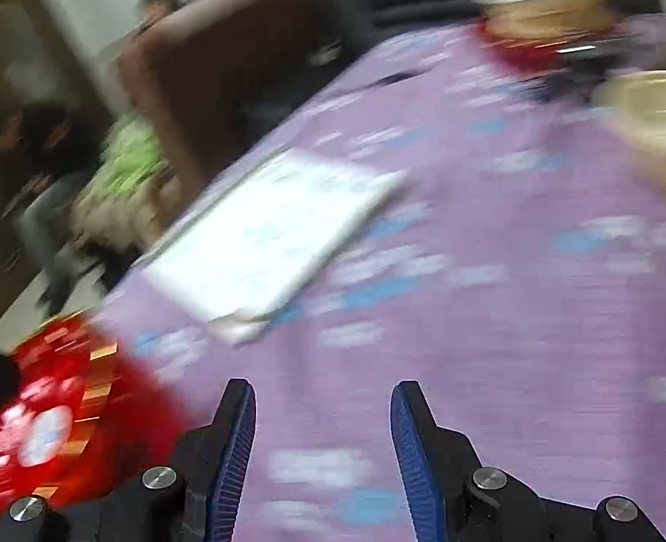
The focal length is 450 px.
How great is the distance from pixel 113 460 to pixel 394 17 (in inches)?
63.30

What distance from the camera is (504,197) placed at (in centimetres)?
32.2

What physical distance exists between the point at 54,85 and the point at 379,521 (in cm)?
345.0

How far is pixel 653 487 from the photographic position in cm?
14.8

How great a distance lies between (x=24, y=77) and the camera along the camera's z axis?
7.846 ft

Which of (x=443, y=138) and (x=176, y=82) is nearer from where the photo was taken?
(x=443, y=138)

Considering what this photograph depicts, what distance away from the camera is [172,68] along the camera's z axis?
1.243 m

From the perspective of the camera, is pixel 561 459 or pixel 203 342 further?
pixel 203 342

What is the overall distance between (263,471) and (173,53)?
1350mm

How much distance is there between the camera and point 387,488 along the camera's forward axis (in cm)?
20.0

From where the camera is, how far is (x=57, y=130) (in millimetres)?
1965

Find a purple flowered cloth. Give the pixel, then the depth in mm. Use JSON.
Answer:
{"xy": [547, 357], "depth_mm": 220}

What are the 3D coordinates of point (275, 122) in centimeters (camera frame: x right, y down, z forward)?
(-17.8, -46.6, 136.1)

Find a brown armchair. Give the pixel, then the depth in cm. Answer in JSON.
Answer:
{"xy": [216, 62], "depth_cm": 136.6}

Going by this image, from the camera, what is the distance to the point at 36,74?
8.077 feet

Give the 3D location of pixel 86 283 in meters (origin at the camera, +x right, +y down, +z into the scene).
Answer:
(-1.330, 0.058, 2.192)

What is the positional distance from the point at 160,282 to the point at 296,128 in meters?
0.264

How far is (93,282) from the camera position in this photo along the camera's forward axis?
85.13 inches

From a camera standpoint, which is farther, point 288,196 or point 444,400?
point 288,196
